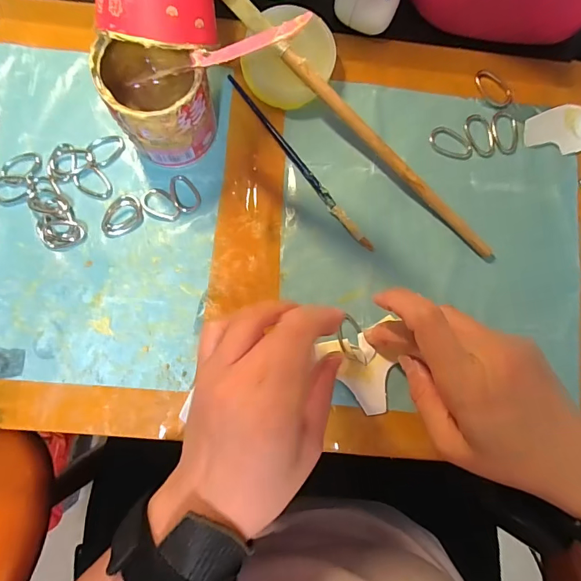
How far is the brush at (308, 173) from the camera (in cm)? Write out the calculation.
Edges: (228, 79), (369, 250)
True span across the view ≈ 16.6 cm
Span in pixels = √((369 - 228)² + (250 - 79)²) = 222 px
Focal length ≈ 410 px
Distance from the camera = focal length · true span / span in pixels = 410 · 16.6 / 222 = 30.7 cm
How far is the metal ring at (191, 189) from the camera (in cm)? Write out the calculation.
Edges: (184, 176), (184, 213)
True span across the view ≈ 2.8 cm
Span in pixels = 213 - 176 = 37 px
Distance from the camera = focal length · true span / span in pixels = 410 · 2.8 / 37 = 31.0 cm
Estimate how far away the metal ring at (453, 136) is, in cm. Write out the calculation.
Edges: (430, 134), (472, 154)
True span across the view ≈ 3.7 cm
Span in pixels = √((472 - 430)² + (154 - 134)²) = 47 px
Distance from the camera = focal length · true span / span in pixels = 410 · 3.7 / 47 = 32.3 cm
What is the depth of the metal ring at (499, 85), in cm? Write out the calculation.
Edges: (476, 73), (509, 105)
True span across the view ≈ 3.7 cm
Span in pixels = √((509 - 476)² + (105 - 73)²) = 46 px
Distance from the camera = focal length · true span / span in pixels = 410 · 3.7 / 46 = 33.0 cm
